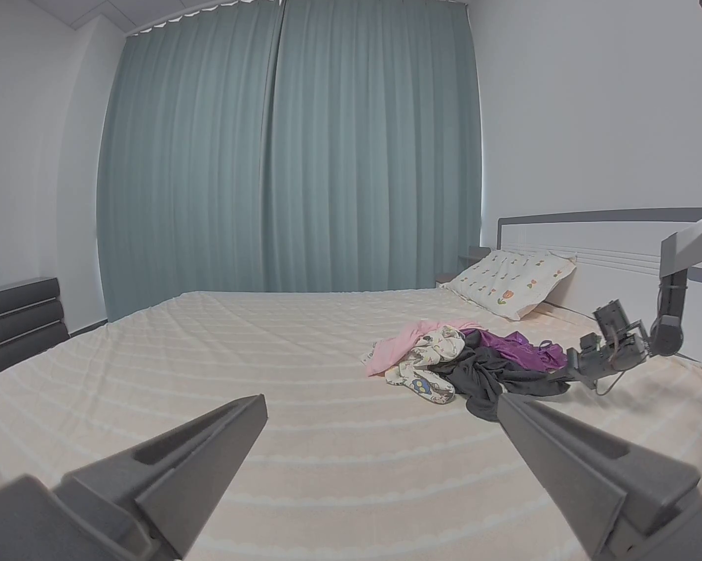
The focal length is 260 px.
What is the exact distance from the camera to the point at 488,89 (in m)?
1.427

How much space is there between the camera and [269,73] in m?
1.588

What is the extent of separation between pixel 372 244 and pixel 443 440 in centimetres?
154.0

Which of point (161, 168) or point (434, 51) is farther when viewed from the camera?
point (161, 168)

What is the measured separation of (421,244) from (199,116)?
2.013 m

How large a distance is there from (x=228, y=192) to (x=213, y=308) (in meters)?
1.002

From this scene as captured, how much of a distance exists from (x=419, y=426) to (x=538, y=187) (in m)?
1.314

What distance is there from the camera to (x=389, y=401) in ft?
1.641

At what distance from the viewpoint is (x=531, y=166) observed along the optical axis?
3.678 ft

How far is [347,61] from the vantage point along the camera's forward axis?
1578 mm

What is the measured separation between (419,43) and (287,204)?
5.509 ft

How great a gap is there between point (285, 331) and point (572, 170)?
1371 millimetres

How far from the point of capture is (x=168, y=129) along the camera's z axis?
5.449 feet

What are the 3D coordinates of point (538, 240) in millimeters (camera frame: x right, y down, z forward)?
(942, -202, 1082)

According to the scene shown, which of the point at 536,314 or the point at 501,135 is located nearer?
the point at 536,314

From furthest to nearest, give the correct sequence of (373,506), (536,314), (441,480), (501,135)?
(501,135), (536,314), (441,480), (373,506)

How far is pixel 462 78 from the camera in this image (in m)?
1.557

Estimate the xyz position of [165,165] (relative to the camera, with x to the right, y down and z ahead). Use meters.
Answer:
(-1.514, -0.901, 1.717)

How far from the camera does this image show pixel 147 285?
1.898 metres

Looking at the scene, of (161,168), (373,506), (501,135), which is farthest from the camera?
(161,168)

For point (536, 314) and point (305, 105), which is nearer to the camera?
point (536, 314)

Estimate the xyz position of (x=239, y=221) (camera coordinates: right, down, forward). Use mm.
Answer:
(-824, -428, 1790)

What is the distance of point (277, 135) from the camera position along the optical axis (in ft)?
5.526
